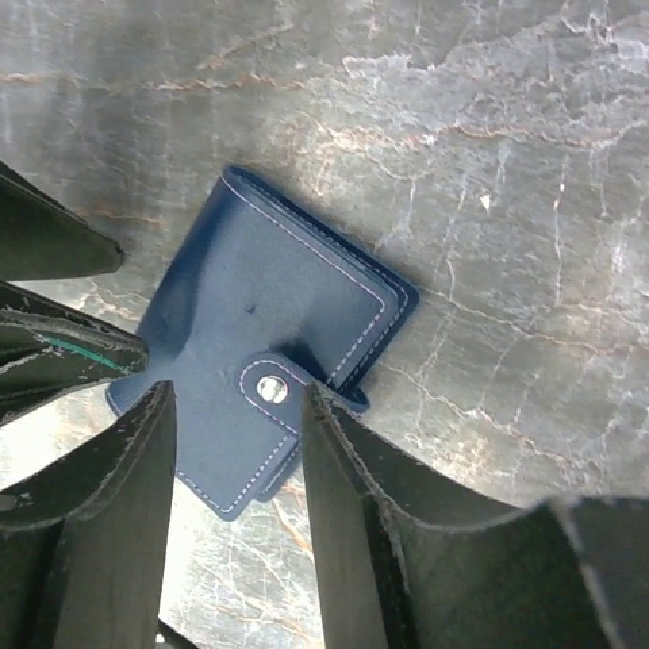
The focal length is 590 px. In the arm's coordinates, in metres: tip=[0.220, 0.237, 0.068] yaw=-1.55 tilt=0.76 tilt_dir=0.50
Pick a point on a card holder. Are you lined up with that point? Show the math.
Card holder: pixel (281, 310)
Going straight down, the gripper lands at: (298, 348)
Gap right in the image ~ -0.006 m
Gap up in the image ~ 0.012 m
Image right, in the arm's axes = (cos(yaw), sin(yaw)) = (cos(-1.55), sin(-1.55)) = (0.021, -1.000)
Image up, in the arm's axes = (-sin(yaw), cos(yaw)) = (1.000, 0.021)
Move = gap right * image right + gap up * image up = -0.006 * (0.021, -1.000) + 0.012 * (1.000, 0.021) = (0.012, 0.006) m
New position = tip + move = (0.220, 0.237) + (0.012, 0.006) = (0.232, 0.243) m
Length of the move = sqrt(0.012**2 + 0.006**2) = 0.013 m
Lined up (within 0.02 m)? 0.013 < 0.02, so yes
